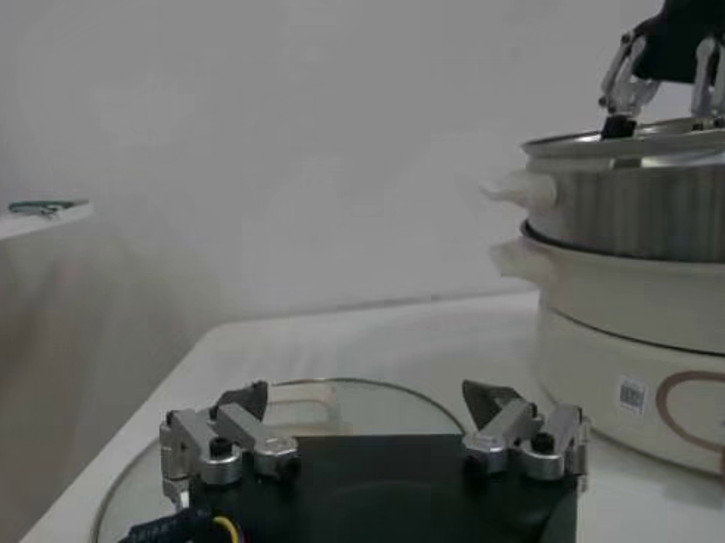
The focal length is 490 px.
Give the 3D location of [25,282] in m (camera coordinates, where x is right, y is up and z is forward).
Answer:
(-0.548, -0.018, 0.759)

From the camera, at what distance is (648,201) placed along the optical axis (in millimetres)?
291

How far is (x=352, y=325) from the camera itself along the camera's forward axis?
2.217 feet

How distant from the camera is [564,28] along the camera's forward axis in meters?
0.634

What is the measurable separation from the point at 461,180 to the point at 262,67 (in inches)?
12.53

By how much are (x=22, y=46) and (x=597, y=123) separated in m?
0.811

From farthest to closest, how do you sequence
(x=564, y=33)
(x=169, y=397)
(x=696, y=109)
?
1. (x=564, y=33)
2. (x=169, y=397)
3. (x=696, y=109)

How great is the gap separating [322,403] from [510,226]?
1.502ft

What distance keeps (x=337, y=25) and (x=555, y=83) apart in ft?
0.984

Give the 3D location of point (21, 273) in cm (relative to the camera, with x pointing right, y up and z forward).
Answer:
(-55.3, -0.4, 75.6)

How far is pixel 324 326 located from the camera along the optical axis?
2.239 feet

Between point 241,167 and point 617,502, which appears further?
point 241,167

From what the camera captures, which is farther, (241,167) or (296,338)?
(241,167)

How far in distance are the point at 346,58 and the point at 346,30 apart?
0.115ft

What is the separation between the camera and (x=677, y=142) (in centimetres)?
27.4

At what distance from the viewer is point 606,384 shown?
1.127 ft

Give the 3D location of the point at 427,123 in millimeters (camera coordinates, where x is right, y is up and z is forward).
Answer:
(88, 203, 672)

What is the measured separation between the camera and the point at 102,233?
2.406 ft

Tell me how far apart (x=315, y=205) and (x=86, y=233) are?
14.33 inches

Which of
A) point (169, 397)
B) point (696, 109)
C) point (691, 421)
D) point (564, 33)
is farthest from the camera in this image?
point (564, 33)

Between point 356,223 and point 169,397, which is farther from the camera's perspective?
point 356,223

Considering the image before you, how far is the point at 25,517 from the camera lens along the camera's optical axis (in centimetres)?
87.7

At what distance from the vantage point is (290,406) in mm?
348
